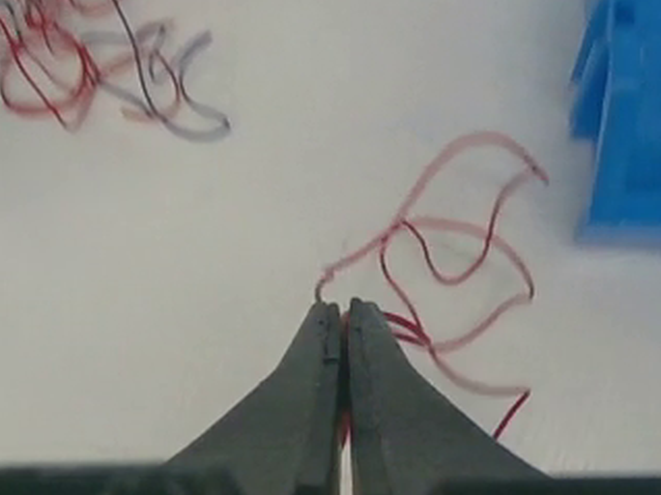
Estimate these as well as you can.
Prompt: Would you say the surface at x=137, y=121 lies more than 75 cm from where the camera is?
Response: Nope

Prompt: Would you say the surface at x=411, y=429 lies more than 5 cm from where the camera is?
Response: Yep

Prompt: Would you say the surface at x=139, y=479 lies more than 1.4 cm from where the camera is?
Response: Yep

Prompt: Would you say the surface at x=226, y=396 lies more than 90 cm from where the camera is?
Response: Nope

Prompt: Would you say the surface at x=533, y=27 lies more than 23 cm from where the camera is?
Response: Yep

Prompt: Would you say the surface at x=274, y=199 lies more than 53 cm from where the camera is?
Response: Nope

